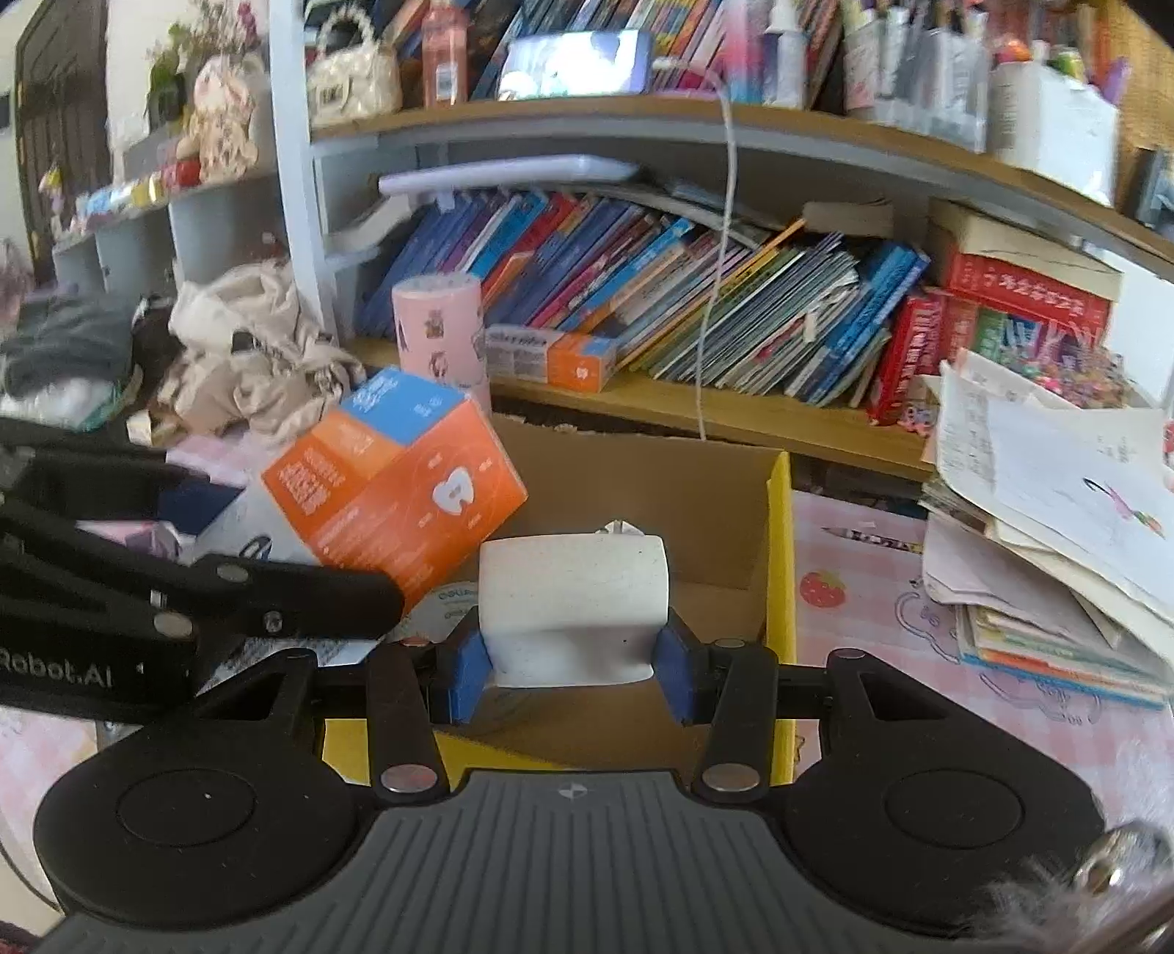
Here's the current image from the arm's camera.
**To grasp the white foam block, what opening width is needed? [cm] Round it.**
Just about 5 cm.

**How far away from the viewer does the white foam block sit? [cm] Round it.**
It's 13 cm away.

